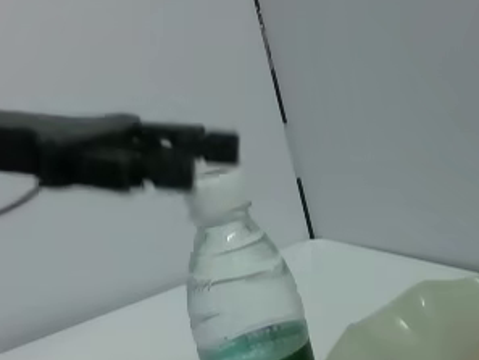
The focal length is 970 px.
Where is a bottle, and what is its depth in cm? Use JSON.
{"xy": [249, 322], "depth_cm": 49.3}
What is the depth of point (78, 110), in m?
0.91
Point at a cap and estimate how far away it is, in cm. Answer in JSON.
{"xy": [220, 194], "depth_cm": 48.6}
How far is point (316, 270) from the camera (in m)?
0.92
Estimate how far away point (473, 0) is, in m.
0.71
